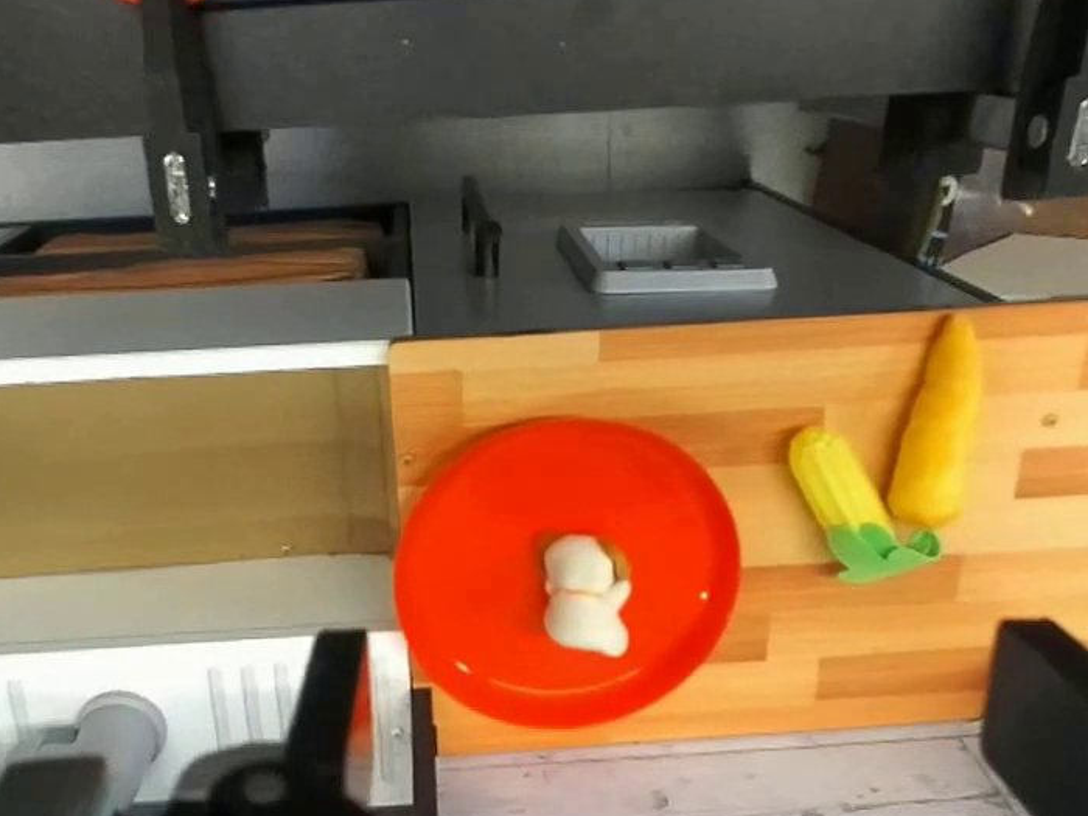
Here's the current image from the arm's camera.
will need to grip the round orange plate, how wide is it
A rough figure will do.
I'd put it at 0.19 metres.

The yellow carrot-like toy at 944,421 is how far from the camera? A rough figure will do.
About 0.57 metres from the camera.

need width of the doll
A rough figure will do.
Best guess: 0.04 metres.

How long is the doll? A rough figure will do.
About 0.06 metres.

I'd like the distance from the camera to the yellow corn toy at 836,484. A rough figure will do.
0.57 metres.

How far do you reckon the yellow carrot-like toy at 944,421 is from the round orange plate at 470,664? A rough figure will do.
0.28 metres

